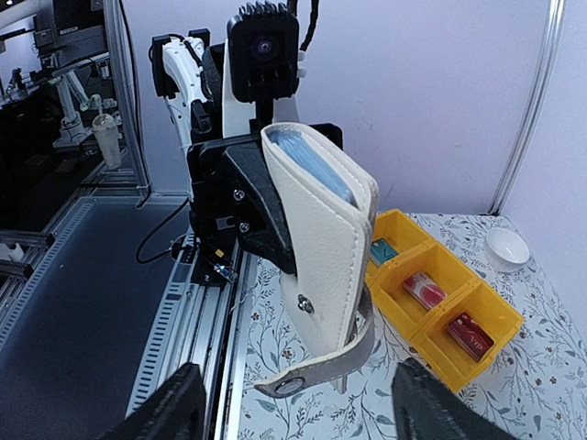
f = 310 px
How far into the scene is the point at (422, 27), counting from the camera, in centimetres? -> I'd say 55 centimetres.
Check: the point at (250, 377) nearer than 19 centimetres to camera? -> no
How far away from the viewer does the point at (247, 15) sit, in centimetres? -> 13 centimetres from the camera.
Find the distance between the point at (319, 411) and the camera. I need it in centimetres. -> It's roughly 40 centimetres from the lens.
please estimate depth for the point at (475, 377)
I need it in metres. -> Approximately 0.39 metres.
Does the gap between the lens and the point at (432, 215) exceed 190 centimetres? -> no
